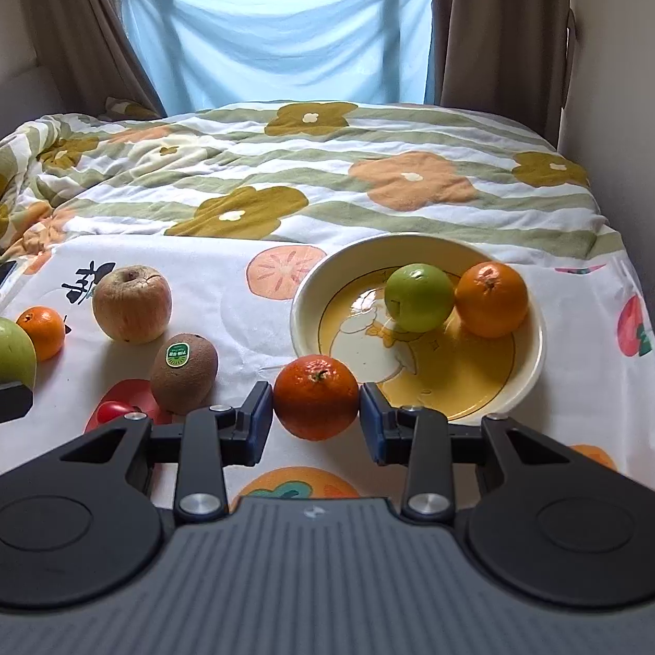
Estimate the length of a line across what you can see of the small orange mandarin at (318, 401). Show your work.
Physical size: about 3.1 cm
Edges: (297, 359), (335, 435)
Size in the image = sqrt((335 - 297)^2 + (435 - 359)^2) = 85 px
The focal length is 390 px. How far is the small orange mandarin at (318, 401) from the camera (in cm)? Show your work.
Depth = focal length * physical size / size in the image = 390 * 3.1 / 85 = 14.2 cm
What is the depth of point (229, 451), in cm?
9.3
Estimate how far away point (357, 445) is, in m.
0.252
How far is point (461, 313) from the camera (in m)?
0.290
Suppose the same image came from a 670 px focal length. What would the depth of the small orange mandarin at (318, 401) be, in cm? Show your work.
Depth = focal length * physical size / size in the image = 670 * 3.1 / 85 = 24.4 cm
